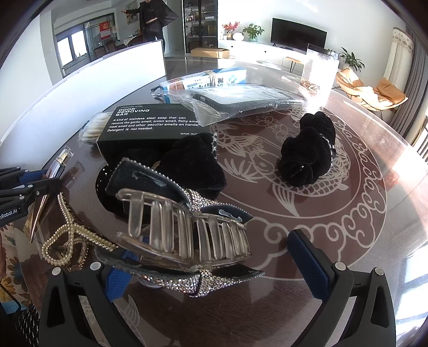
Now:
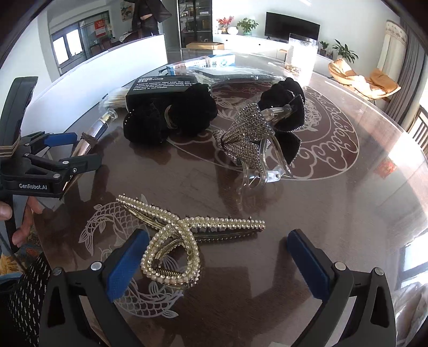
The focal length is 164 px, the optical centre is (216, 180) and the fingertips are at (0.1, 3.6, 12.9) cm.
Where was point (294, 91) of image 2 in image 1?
[330, 138]
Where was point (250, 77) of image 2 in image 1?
[268, 106]
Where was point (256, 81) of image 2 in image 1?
[275, 110]
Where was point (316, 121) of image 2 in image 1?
[346, 170]
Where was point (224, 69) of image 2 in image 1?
[233, 93]
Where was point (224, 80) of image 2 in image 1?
[234, 114]
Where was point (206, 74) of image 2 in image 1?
[210, 101]
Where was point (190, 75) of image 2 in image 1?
[186, 105]
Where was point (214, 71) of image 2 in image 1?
[221, 97]
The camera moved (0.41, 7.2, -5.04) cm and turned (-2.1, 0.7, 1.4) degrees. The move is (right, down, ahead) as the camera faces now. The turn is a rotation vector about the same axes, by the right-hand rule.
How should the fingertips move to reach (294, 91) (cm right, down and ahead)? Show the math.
Same point in image 1: (330, 138)
Lens distortion: too large to triangulate
Estimated depth ~ 19.1 cm
Right of the camera ~ 11.3 cm
Down from the camera ~ -12.8 cm
From the fingertips = (right, down, depth) - fingertips = (11.3, -12.8, 19.1) - (0.1, 3.6, 12.9) = (11.2, -16.4, 6.2) cm
Between the fingers? no
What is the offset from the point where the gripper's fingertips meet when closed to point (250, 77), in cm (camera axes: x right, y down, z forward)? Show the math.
Same point in image 1: (268, 106)
Lens distortion: too large to triangulate
Estimated depth ~ 23.5 cm
Right of the camera ~ 5.8 cm
Down from the camera ~ -17.5 cm
From the fingertips = (right, down, depth) - fingertips = (5.8, -17.5, 23.5) - (0.1, 3.6, 12.9) = (5.7, -21.1, 10.6) cm
Between the fingers? no
